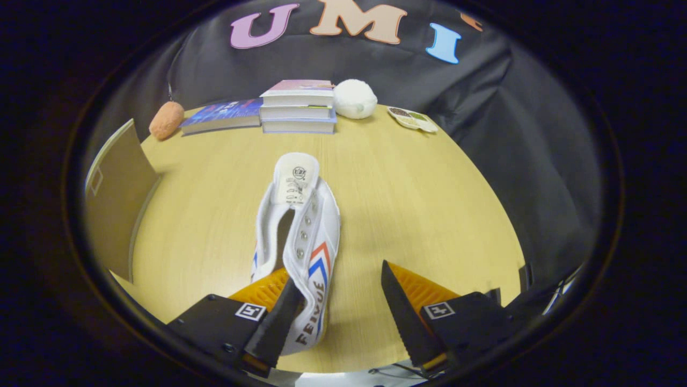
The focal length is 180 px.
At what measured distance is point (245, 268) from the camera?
16.0 cm

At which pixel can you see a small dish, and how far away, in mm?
(412,119), 535 mm

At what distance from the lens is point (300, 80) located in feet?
1.407

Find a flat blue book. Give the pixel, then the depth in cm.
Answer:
[223, 115], 32.1 cm

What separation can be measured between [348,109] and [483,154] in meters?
0.754

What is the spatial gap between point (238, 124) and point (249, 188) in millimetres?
252

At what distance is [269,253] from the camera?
0.440 ft

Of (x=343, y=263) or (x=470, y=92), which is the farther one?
(x=470, y=92)

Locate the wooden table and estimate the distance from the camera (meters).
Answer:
(408, 215), 0.265 meters

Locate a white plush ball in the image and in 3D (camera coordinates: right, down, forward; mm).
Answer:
(355, 99), at (18, -292, 376)

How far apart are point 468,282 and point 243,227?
0.339m

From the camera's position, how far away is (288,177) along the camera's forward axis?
6.77 inches

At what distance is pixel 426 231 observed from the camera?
0.250 meters

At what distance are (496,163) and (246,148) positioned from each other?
3.258 ft

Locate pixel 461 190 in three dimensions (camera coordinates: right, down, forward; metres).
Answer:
(0.265, -0.028, 0.352)

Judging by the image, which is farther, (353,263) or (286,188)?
(353,263)

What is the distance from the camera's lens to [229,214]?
0.198m

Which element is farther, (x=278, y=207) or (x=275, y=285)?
(x=278, y=207)

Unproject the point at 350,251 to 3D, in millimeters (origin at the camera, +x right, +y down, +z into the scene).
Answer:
(3, 70, 205)

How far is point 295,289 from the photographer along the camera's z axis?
11.1 cm

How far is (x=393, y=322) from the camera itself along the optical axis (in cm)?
15.1

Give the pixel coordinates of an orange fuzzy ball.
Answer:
(166, 120)
